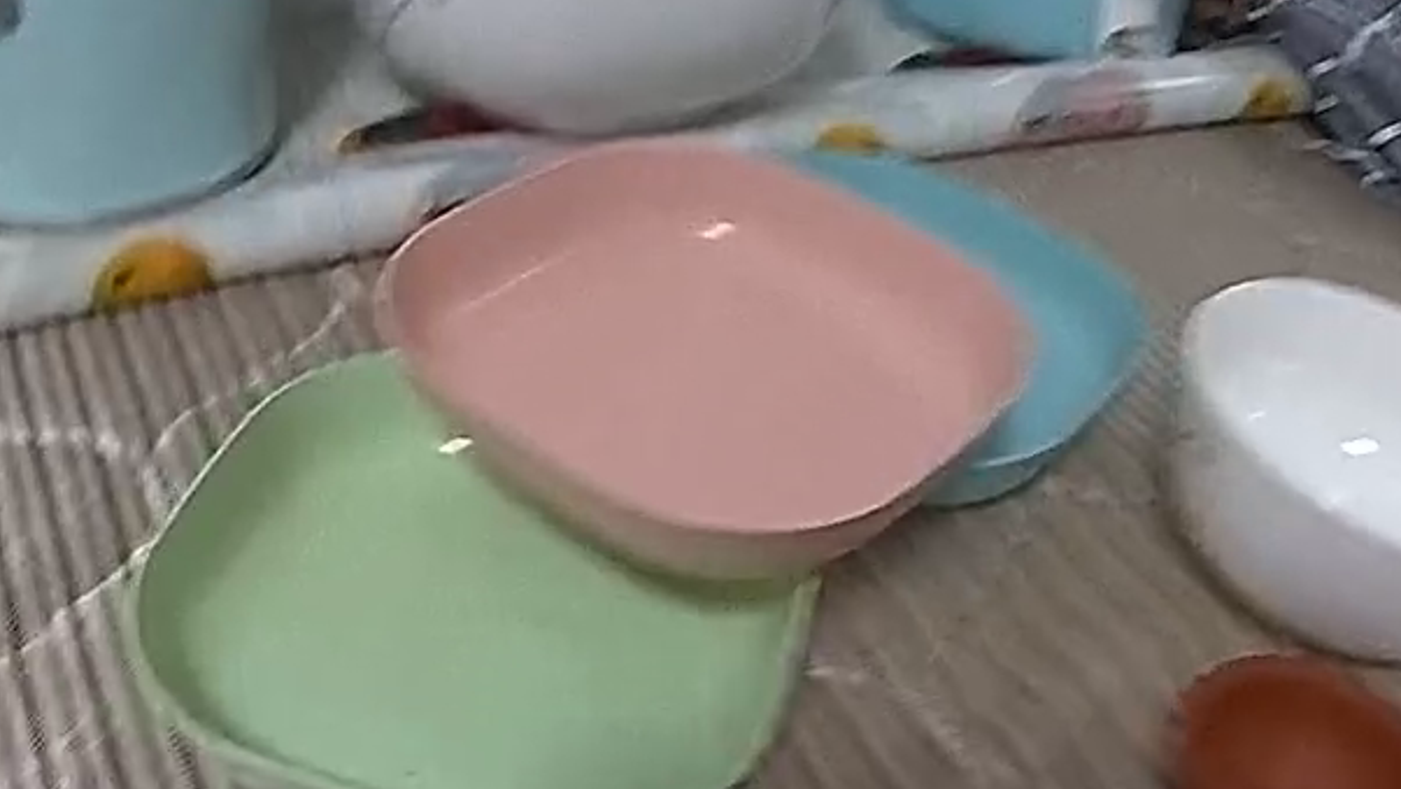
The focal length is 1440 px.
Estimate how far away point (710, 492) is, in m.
0.332
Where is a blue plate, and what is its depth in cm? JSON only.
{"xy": [1078, 303], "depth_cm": 43.8}
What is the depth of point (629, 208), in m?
0.388
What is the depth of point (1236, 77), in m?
0.589
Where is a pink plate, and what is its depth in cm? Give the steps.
Pixel: (692, 345)
Edge pixels: (446, 215), (931, 479)
Apparent size = √((931 − 446)² + (479 − 215)²) = 552 px
Actual size ≈ 14.0 cm
Depth = focal length × actual size ÷ apparent size = 1440 × 14.0 ÷ 552 = 36.5 cm
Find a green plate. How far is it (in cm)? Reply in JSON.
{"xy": [368, 629], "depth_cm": 32.4}
